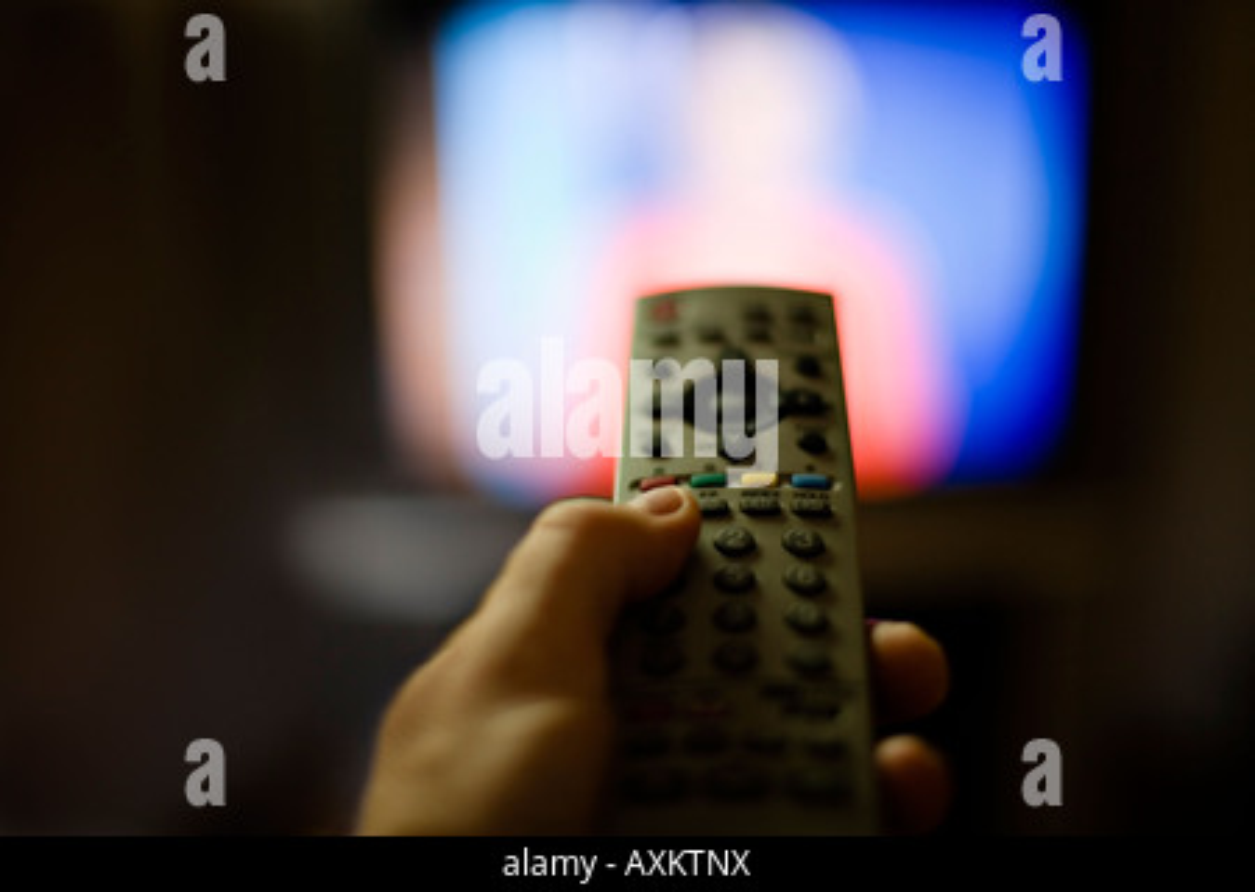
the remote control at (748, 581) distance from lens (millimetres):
355
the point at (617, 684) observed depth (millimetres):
342
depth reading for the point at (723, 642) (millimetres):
345
